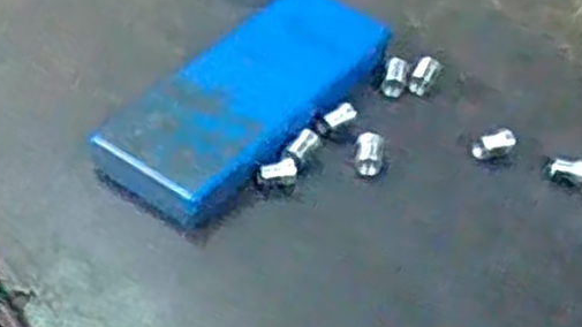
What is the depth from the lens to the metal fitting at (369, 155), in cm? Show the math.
Edges: (370, 131), (367, 178)
True size parallel to the image plane ≈ 3.2 cm
Size in the image = √((370 - 367)² + (178 - 131)²) = 47 px
Focal length ≈ 890 px
Distance = focal length × true size / size in the image = 890 × 3.2 / 47 = 60.6 cm
